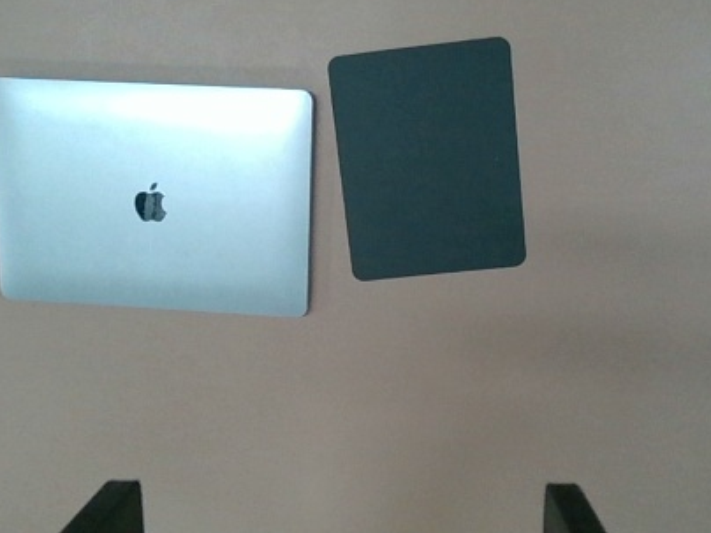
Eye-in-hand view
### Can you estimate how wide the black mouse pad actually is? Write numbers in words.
sixteen centimetres

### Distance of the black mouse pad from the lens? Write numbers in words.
sixty-two centimetres

